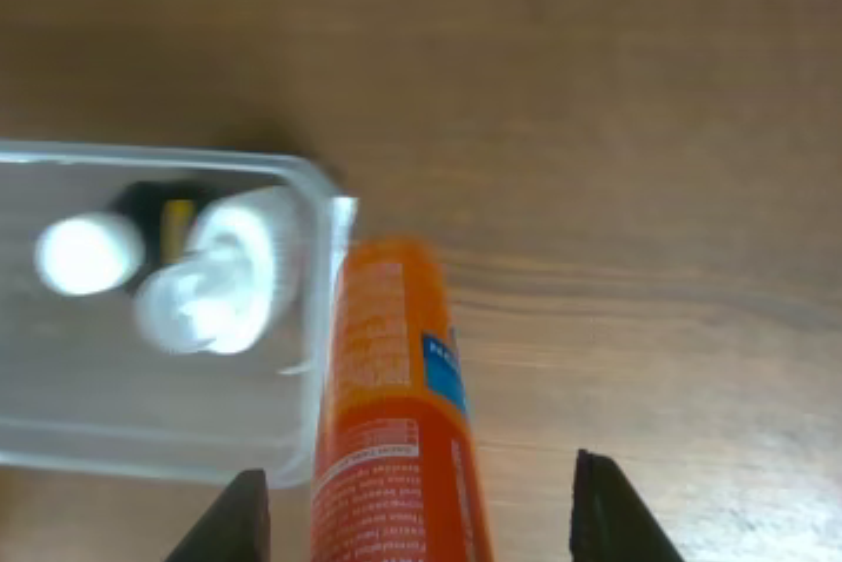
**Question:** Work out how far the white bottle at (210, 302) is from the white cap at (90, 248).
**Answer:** 5 centimetres

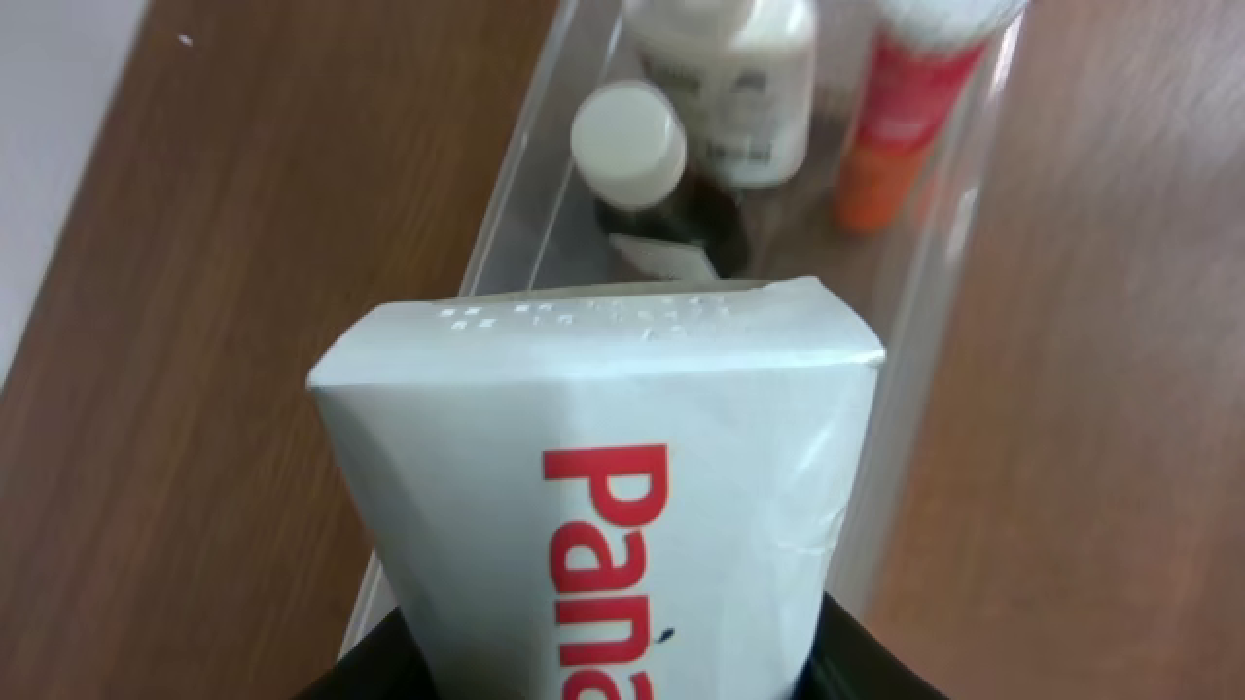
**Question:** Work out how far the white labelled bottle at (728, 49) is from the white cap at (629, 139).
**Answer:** 5 centimetres

